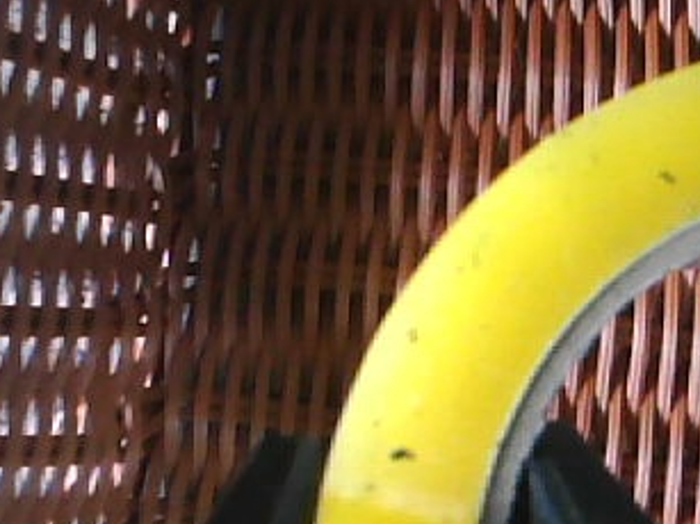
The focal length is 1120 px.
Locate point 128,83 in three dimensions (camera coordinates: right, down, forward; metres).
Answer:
(-0.041, -0.033, 0.209)

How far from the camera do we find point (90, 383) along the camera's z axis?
0.203 metres

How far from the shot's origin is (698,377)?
0.196 m

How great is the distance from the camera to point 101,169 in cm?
20.4

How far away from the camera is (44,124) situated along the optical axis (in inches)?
7.62

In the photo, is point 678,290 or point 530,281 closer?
point 530,281

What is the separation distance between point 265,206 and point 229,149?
0.013m

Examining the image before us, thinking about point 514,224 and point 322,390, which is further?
point 322,390

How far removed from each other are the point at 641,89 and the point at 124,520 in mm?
149

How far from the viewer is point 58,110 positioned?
0.642 feet

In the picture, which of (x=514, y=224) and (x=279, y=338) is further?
(x=279, y=338)

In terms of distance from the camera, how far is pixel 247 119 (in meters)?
0.215

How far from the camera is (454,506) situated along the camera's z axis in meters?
0.092

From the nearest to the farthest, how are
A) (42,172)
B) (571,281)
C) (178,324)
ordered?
(571,281)
(42,172)
(178,324)

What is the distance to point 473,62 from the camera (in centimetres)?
20.7

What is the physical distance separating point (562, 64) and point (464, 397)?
0.124m

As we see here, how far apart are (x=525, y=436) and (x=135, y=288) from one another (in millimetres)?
130

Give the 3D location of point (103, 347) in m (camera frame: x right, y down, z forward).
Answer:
(-0.044, 0.015, 0.205)

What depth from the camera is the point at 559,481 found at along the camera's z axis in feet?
0.304

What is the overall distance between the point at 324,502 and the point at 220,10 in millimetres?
144

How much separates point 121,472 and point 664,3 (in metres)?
0.132

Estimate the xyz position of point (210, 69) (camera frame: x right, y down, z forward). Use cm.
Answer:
(-2.7, -3.7, 21.7)

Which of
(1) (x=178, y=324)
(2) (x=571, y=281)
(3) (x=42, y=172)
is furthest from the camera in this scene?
(1) (x=178, y=324)
